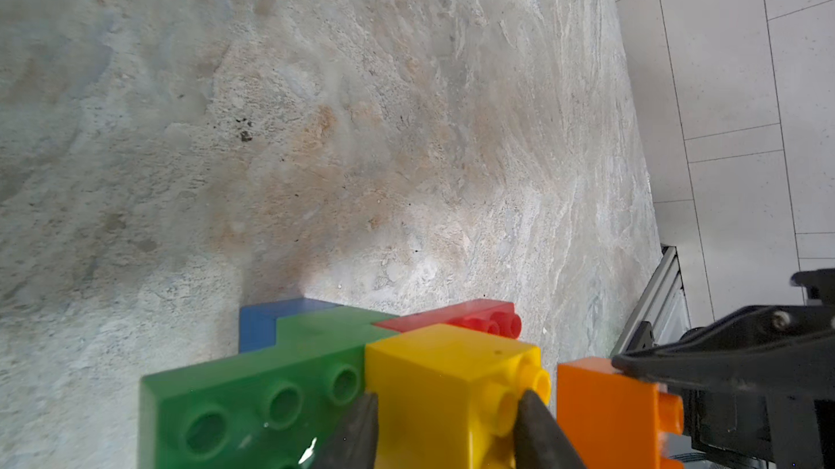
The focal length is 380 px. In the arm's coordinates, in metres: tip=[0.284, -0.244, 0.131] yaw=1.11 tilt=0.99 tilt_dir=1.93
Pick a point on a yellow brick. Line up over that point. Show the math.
Yellow brick: pixel (449, 376)
Spot straight below the gripper: (446, 405)
Error right in the image ≈ -0.012 m
Error up in the image ≈ 0.010 m
Image right, in the arm's axes = (cos(yaw), sin(yaw)) = (cos(1.11), sin(1.11)) = (0.445, 0.896)
Image up, in the arm's axes = (-sin(yaw), cos(yaw)) = (-0.896, 0.445)
Move = error right × image right + error up × image up = -0.012 × (0.445, 0.896) + 0.010 × (-0.896, 0.445) = (-0.014, -0.006) m
Goal = tip + move = (0.284, -0.244) + (-0.014, -0.006) = (0.270, -0.250) m
Length of the move = √((-0.014)² + (-0.006)²) = 0.015 m
Lined up to begin with (within 0.02 m)? 0.015 < 0.02, so yes
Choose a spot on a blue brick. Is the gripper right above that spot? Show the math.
Blue brick: pixel (261, 314)
Spot straight below the gripper: (446, 405)
Error right in the image ≈ -0.008 m
Error up in the image ≈ 0.014 m
Image right, in the arm's axes = (cos(yaw), sin(yaw)) = (cos(1.11), sin(1.11)) = (0.445, 0.896)
Image up, in the arm's axes = (-sin(yaw), cos(yaw)) = (-0.896, 0.445)
Move = error right × image right + error up × image up = -0.008 × (0.445, 0.896) + 0.014 × (-0.896, 0.445) = (-0.016, -0.001) m
Goal = tip + move = (0.284, -0.244) + (-0.016, -0.001) = (0.268, -0.245) m
Length of the move = √((-0.016)² + (-0.001)²) = 0.016 m
Lined up (within 0.02 m)? 0.016 < 0.02, so yes
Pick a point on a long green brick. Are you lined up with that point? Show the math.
Long green brick: pixel (234, 417)
Spot straight below the gripper: (446, 405)
Error right in the image ≈ -0.042 m
Error up in the image ≈ 0.004 m
Image right, in the arm's axes = (cos(yaw), sin(yaw)) = (cos(1.11), sin(1.11)) = (0.445, 0.896)
Image up, in the arm's axes = (-sin(yaw), cos(yaw)) = (-0.896, 0.445)
Move = error right × image right + error up × image up = -0.042 × (0.445, 0.896) + 0.004 × (-0.896, 0.445) = (-0.022, -0.036) m
Goal = tip + move = (0.284, -0.244) + (-0.022, -0.036) = (0.262, -0.280) m
Length of the move = √((-0.022)² + (-0.036)²) = 0.042 m
Lined up (within 0.02 m)? 0.042 ≥ 0.02, so no
